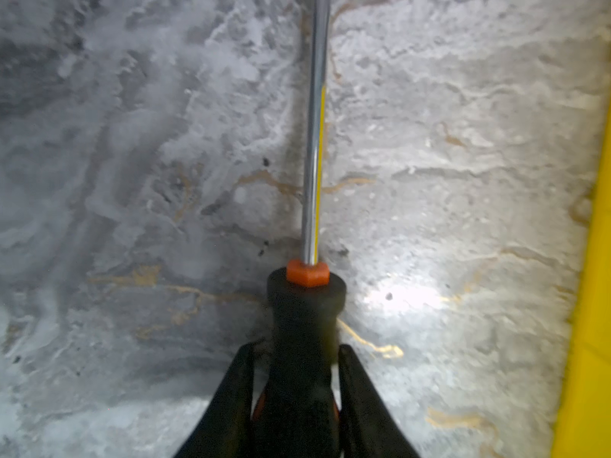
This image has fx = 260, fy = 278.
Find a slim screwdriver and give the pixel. (x=306, y=308)
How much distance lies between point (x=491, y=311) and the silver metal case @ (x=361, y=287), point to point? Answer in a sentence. I can't find the silver metal case in this picture.
